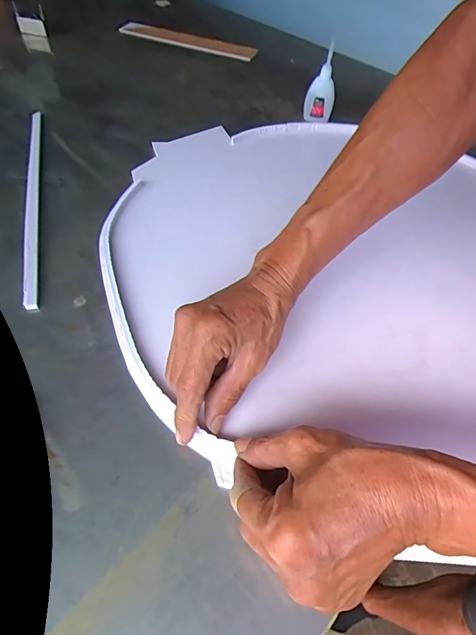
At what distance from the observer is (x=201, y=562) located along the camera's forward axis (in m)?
0.246

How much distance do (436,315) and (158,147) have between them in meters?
0.433

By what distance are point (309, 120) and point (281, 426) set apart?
0.506 meters

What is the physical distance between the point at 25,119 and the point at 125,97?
168 mm

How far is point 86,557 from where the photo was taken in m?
0.244

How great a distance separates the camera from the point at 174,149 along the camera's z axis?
538 millimetres

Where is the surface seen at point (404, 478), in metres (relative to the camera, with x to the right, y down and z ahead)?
(0.087, 0.084, 0.193)

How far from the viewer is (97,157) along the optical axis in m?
0.528

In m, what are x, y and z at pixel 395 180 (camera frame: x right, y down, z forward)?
(0.120, -0.105, 0.282)

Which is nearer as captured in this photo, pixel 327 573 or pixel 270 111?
pixel 327 573

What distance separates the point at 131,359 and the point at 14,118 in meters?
0.520

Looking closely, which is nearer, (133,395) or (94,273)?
(133,395)

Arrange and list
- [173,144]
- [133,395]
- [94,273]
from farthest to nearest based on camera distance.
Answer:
[173,144], [94,273], [133,395]

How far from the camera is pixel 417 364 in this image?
34.2 centimetres

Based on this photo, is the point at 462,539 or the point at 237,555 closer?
the point at 462,539

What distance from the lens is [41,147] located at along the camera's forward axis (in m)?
0.529

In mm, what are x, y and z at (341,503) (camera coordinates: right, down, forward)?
(53, 96, 191)

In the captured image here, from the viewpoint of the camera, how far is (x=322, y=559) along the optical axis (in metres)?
0.185

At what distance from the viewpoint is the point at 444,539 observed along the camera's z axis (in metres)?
0.192

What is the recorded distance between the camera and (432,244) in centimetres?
43.7

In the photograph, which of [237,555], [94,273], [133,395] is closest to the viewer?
[237,555]

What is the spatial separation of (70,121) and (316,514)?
25.25 inches

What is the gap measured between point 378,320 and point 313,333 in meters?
0.074
